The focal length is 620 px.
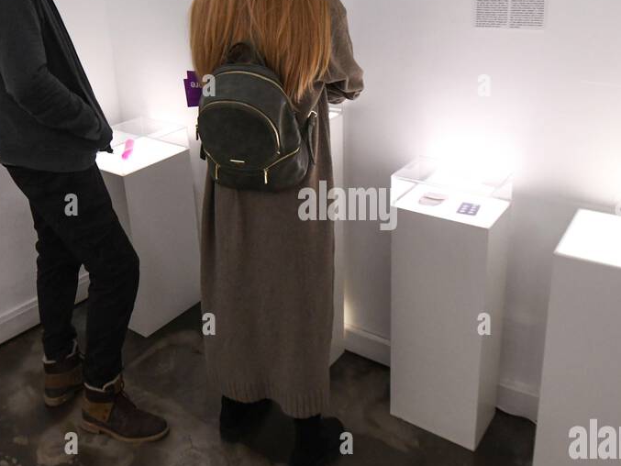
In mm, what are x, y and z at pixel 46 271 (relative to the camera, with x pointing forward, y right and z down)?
(2470, -1011, 153)

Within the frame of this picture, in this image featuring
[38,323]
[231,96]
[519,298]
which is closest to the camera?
[231,96]

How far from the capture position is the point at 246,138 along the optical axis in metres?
1.65

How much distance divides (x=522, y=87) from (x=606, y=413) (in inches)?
42.0

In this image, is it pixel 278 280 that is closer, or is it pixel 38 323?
pixel 278 280

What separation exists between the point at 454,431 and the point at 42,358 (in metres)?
1.88

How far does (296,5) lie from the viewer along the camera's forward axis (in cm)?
162

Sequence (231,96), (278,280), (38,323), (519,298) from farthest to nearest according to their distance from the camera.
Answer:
(38,323) > (519,298) > (278,280) > (231,96)

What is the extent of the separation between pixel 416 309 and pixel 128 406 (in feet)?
3.78

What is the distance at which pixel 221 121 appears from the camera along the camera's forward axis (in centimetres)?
166

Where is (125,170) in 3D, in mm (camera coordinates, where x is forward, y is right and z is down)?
(2761, -794, -269)

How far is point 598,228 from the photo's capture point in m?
1.90

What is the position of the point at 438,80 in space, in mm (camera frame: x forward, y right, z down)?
(2219, 462, -544)

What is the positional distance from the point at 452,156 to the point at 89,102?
128cm

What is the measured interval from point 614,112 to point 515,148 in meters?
0.34

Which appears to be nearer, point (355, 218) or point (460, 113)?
point (460, 113)

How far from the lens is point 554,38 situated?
1937 millimetres

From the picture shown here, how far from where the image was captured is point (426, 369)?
7.35ft

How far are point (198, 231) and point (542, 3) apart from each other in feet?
6.41

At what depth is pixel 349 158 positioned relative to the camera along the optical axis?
2.58 meters

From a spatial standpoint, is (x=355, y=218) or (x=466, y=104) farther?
(x=355, y=218)

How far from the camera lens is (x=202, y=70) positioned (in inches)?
70.7

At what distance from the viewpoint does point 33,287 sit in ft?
10.2
